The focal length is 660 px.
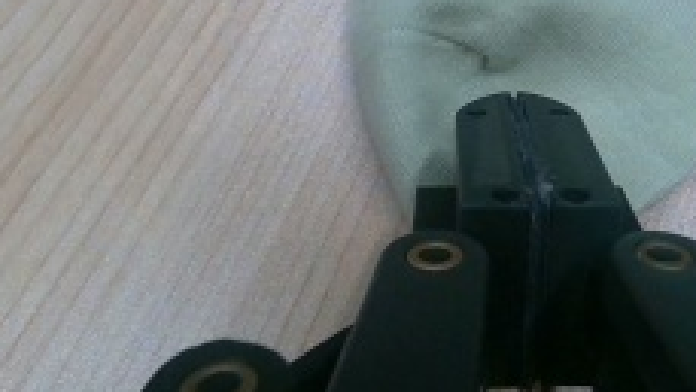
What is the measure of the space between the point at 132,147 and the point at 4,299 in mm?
32

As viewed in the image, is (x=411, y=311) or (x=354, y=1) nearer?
(x=411, y=311)

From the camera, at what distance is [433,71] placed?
0.337 feet

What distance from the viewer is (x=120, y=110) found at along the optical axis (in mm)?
130

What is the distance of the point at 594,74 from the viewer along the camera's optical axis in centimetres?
10.0

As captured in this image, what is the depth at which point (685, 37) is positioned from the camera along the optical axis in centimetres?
11.2

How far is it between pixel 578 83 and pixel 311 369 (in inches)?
2.47

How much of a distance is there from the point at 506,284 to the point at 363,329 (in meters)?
0.022

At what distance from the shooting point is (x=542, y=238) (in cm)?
7.4

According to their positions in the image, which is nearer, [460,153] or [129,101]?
[460,153]

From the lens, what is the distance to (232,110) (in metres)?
0.126

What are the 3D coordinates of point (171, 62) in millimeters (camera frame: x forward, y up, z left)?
(132, 26, 33)

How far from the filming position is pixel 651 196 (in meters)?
0.099

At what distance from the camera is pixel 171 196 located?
0.122 meters

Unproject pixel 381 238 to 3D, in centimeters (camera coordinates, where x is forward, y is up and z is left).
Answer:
(11.1, -0.7, -0.6)

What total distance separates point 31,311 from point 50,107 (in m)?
0.038

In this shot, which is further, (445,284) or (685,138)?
(685,138)

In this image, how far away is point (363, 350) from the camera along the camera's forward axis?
6.0 cm

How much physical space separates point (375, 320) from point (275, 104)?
70mm

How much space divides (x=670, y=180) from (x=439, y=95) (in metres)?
0.041

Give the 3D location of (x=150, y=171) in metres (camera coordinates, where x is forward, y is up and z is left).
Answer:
(0.125, 0.005, 0.035)

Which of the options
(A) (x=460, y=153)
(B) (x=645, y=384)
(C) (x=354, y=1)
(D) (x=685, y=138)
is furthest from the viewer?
(C) (x=354, y=1)

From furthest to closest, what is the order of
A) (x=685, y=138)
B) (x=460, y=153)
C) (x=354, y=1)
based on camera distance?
(x=354, y=1) > (x=685, y=138) > (x=460, y=153)
